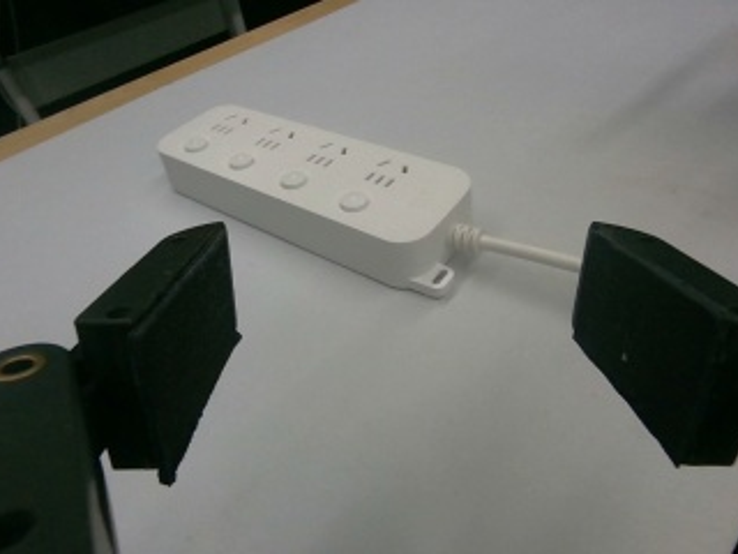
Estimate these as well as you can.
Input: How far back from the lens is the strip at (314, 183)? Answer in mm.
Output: ~273 mm
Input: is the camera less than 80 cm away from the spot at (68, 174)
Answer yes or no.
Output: Yes
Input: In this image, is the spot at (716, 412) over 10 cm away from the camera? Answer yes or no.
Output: No
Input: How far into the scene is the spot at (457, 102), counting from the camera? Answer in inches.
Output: ~15.1 in
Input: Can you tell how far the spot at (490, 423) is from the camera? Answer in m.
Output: ~0.195 m
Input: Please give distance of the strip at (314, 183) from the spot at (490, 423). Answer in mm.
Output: ~154 mm
